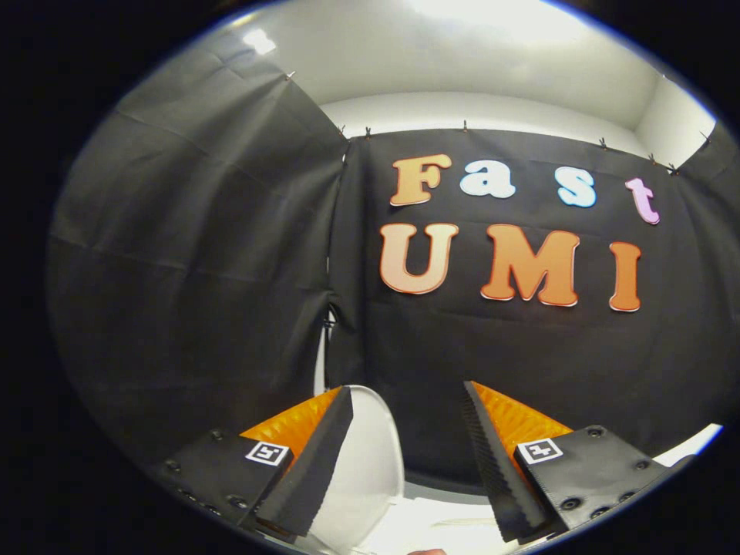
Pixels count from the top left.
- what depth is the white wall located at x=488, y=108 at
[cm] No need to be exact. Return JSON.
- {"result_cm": 102}
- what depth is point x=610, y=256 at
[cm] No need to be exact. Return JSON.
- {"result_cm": 64}
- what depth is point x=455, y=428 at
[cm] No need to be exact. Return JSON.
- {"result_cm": 87}
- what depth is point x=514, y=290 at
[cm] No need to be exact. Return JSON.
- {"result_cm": 83}
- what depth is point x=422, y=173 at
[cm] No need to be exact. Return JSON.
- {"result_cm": 111}
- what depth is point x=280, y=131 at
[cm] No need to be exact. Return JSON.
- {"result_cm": 81}
